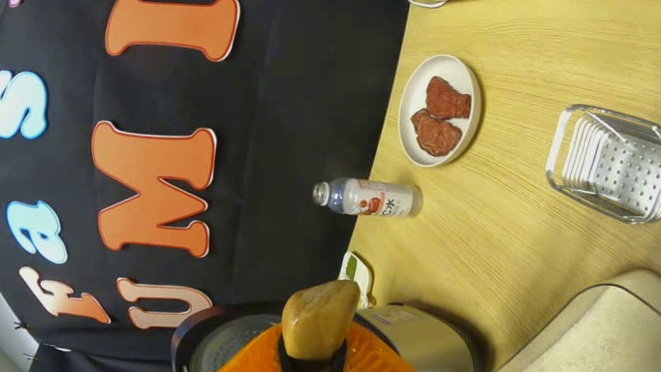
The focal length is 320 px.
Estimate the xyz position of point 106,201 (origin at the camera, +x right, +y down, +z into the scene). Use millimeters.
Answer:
(-547, 47, 611)

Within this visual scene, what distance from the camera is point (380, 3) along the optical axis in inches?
23.64

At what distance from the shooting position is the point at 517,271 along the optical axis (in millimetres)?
334

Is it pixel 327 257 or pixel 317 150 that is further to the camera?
pixel 327 257

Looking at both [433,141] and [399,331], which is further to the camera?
[433,141]

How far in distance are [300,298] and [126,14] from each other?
71.3 centimetres

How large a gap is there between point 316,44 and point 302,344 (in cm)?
65.9

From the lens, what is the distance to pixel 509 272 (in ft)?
1.14

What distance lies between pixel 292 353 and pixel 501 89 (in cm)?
44.7

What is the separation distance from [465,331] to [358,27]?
711 millimetres

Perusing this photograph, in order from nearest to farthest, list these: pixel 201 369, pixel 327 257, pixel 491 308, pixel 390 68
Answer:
pixel 201 369 < pixel 491 308 < pixel 390 68 < pixel 327 257

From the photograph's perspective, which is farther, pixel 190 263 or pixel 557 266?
pixel 190 263

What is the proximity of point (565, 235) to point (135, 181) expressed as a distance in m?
0.80

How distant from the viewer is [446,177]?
0.51 m

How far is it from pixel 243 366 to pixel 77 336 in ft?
4.25

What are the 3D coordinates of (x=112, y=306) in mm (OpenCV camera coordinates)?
(-698, 453, 747)

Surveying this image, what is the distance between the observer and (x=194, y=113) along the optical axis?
599 mm

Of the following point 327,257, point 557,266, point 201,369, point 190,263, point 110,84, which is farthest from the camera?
point 327,257

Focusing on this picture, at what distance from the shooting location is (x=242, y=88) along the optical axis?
1.997 feet

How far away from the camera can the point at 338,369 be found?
0.09m

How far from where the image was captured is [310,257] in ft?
2.80

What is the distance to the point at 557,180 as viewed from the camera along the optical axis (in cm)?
29.3

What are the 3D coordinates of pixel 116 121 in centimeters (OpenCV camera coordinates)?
(-46.7, -16.1, 54.7)
